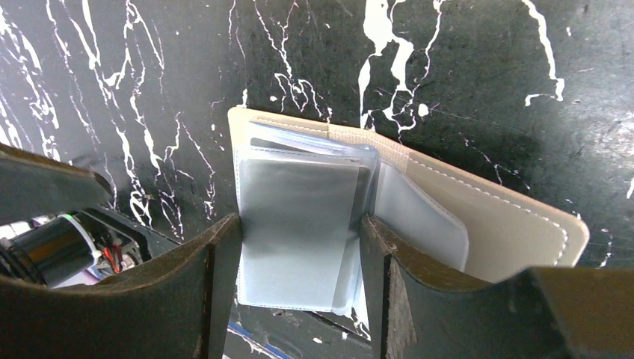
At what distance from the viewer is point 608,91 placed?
96mm

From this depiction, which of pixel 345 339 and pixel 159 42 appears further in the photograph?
pixel 345 339

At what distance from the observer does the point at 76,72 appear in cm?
24.0

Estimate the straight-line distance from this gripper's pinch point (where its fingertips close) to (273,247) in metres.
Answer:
0.02

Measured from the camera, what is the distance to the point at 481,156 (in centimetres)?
12.2

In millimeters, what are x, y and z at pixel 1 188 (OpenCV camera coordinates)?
(-135, 3, 137)

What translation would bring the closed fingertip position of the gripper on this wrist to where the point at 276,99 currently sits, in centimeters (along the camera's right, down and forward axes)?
(-1.2, -5.9, 0.9)

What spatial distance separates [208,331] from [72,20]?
23.6cm

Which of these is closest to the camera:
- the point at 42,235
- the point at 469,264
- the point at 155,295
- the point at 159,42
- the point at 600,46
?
the point at 155,295

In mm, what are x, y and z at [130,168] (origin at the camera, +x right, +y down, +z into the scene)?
(-151, -11, 259)

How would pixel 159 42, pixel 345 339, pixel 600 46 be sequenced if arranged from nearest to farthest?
pixel 600 46, pixel 159 42, pixel 345 339

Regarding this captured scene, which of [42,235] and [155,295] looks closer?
[155,295]

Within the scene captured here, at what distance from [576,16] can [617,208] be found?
0.06m

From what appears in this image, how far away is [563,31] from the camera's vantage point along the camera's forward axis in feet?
0.31

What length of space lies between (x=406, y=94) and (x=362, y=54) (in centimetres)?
2.4

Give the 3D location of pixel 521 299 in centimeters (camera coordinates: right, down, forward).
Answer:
(2.5, 1.4, 3.9)

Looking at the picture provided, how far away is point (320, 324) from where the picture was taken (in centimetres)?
22.2

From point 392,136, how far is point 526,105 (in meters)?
0.05

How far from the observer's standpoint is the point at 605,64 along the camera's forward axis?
9.4 cm

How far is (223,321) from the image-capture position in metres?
0.11

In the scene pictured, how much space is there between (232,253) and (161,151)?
5.43 inches

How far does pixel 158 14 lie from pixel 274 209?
5.02 inches

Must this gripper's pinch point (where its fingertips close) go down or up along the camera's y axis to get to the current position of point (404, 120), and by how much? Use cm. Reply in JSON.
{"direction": "up", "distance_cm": 4.3}

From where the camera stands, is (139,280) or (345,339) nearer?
(139,280)

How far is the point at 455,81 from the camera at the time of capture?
0.12 meters

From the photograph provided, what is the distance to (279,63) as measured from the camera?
149 mm

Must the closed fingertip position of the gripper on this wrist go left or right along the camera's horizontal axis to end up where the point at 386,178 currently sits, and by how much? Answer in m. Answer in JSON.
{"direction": "right", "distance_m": 0.036}
